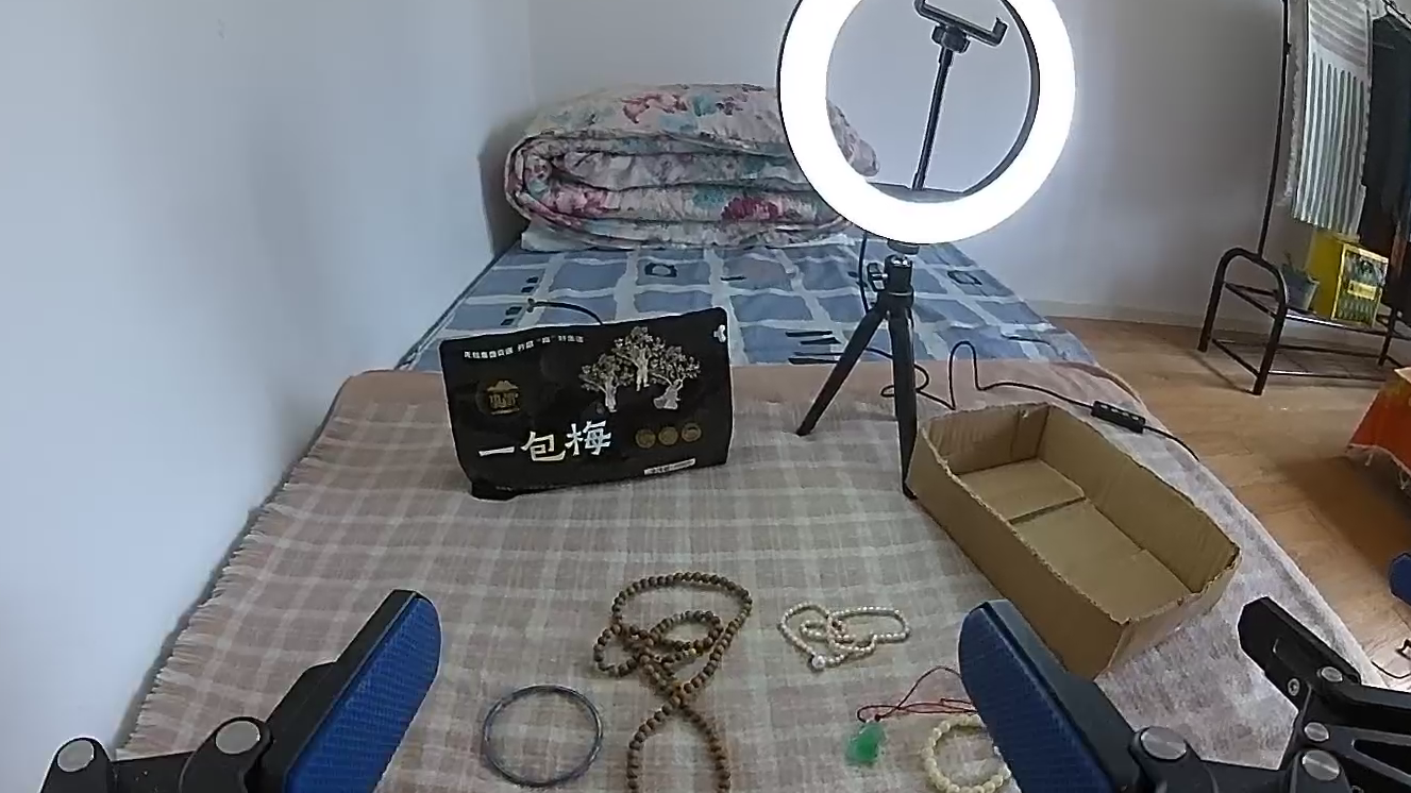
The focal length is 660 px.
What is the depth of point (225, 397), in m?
0.467
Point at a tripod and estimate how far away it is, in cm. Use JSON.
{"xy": [893, 305], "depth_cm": 53.7}
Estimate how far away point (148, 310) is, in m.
0.360
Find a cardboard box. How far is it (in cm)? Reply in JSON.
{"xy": [1106, 560], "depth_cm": 44.5}
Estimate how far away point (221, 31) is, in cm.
38.0
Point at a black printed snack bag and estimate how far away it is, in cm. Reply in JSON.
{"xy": [604, 402], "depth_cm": 53.9}
